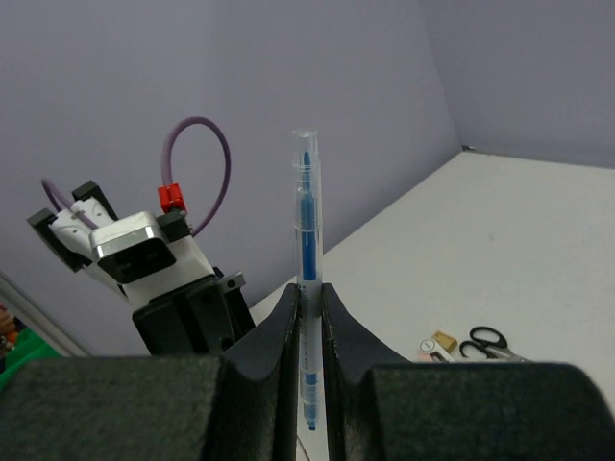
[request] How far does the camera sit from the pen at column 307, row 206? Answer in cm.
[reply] 12.4 centimetres, roughly.
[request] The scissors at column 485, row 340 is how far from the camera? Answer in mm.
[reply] Somewhere near 506 millimetres.
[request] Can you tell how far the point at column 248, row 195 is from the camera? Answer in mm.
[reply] It's about 833 millimetres away.
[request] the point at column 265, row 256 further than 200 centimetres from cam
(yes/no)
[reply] No
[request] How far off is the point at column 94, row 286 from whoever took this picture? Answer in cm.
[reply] 75.3 centimetres, roughly.
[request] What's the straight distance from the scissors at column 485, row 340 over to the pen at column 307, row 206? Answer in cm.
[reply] It comes to 47.2 centimetres.
